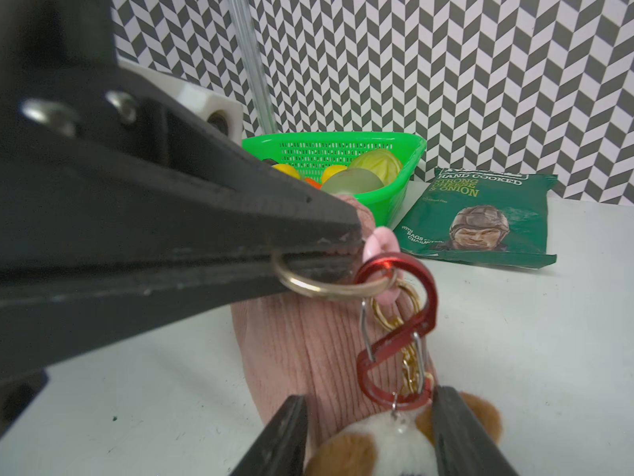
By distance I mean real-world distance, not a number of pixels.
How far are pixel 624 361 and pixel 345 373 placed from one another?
0.247 metres

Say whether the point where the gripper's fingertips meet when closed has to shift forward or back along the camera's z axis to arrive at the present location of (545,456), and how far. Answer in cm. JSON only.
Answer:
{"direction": "forward", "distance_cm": 5.4}

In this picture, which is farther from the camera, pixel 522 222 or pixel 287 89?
pixel 287 89

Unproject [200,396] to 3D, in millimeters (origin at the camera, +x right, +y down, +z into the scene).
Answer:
(-95, 123, 229)

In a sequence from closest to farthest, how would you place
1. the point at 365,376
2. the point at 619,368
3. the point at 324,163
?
the point at 365,376 → the point at 619,368 → the point at 324,163

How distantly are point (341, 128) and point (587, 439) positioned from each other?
0.578 m

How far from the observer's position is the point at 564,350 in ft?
0.631

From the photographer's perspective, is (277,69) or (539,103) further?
(277,69)

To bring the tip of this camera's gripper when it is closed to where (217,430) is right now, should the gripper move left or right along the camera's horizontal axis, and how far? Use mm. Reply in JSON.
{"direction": "left", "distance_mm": 89}

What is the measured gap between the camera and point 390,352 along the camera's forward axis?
84 mm

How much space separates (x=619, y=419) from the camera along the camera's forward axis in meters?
0.150

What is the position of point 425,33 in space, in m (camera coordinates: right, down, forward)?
(0.175, -0.305, 0.418)

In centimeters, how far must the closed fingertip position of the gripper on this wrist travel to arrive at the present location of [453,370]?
15.0

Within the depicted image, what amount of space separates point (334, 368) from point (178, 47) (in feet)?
2.253

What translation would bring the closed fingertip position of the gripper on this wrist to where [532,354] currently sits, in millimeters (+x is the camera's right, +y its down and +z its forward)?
(160, 35, 104)

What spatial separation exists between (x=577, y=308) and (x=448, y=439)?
0.262 m

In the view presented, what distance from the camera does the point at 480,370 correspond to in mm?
195

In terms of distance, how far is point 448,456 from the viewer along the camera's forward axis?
5.7 centimetres

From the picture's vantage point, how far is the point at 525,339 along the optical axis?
20.7 cm

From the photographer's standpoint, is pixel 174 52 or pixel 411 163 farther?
pixel 174 52

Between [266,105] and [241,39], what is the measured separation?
0.130m

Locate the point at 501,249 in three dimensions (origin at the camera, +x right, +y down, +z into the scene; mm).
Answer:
(203, 12, 268)

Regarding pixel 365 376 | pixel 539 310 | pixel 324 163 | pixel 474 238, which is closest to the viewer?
pixel 365 376

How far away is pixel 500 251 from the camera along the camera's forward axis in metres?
0.266

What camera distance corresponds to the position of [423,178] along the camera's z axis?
20.45 inches

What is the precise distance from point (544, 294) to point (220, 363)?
0.319 m

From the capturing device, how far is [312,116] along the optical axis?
63.2 cm
